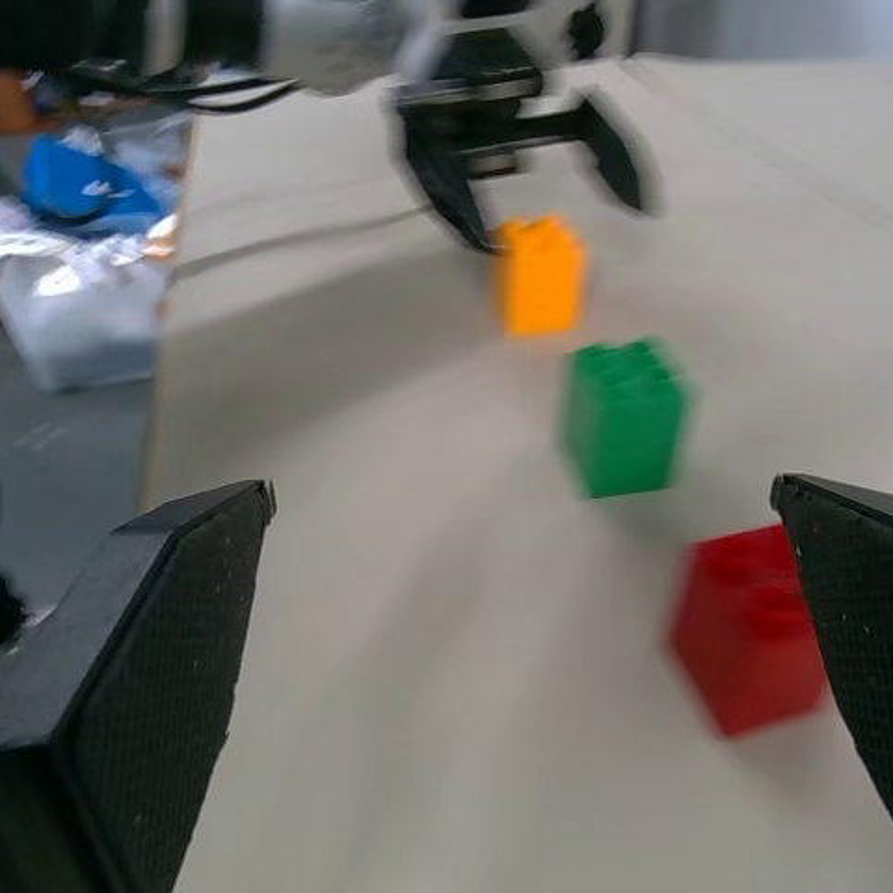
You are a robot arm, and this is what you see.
### I'm curious how wide the orange-yellow cube at x=544, y=255 is.
It's about 1.5 in across.

### I'd like to know the distance between the green cube at x=626, y=395 and the orange-yellow cube at x=544, y=255.
I get 4.1 in.

### Which object has the greater depth, the green cube at x=626, y=395 or the orange-yellow cube at x=544, y=255?
The orange-yellow cube is the farther one.

